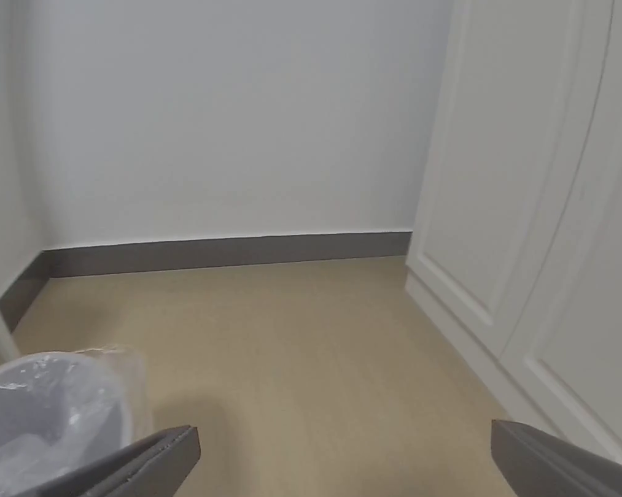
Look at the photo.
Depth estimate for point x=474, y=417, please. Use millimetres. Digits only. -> 510
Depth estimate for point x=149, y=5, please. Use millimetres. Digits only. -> 616
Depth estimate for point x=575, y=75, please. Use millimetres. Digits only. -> 346
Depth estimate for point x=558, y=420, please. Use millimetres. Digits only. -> 379
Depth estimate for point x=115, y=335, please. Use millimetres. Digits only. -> 655
